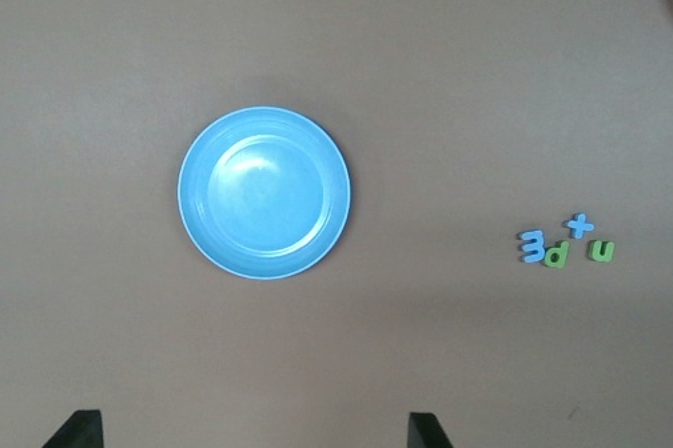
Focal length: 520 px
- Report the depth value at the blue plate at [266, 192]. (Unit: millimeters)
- around 613 millimeters
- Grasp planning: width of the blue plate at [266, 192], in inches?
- around 8.0 inches
